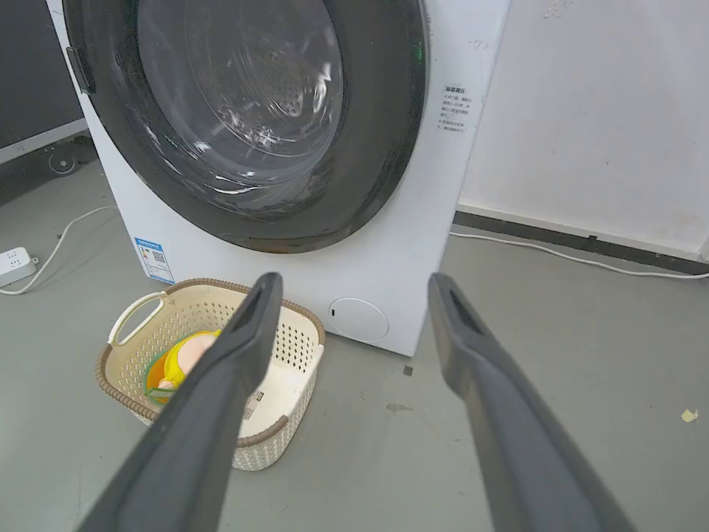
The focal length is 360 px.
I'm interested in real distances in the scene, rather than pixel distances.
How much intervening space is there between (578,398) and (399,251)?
1.481ft

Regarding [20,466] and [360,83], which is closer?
[360,83]

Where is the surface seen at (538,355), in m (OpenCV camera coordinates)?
(0.369, 0.179, 0.735)

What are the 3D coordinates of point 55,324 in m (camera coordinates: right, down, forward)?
(-0.621, 0.120, 0.723)

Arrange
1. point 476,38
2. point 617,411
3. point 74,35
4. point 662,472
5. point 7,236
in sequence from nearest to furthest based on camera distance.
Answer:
point 476,38 → point 74,35 → point 662,472 → point 617,411 → point 7,236

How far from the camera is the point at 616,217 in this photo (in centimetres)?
92.8

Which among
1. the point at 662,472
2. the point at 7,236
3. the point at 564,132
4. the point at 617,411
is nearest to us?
the point at 662,472

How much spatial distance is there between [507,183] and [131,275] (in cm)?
97.2

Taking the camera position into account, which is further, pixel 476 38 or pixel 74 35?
pixel 74 35

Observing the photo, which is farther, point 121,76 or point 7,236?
point 7,236

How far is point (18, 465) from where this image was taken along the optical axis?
1.687 ft

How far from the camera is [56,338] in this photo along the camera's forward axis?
0.695 meters

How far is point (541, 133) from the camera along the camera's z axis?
2.841 feet

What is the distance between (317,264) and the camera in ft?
1.964

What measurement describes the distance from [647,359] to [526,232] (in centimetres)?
42.2

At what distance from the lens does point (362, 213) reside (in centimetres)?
45.8

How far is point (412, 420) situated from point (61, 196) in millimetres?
1240

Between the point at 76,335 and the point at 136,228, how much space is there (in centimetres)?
24.9

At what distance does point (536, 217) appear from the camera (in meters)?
0.994

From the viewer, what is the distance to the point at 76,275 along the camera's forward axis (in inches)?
32.92

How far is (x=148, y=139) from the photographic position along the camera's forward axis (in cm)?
52.3

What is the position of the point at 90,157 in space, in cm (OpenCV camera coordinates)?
(-99.5, -40.9, 131.8)

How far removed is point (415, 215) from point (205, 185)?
1.038 ft
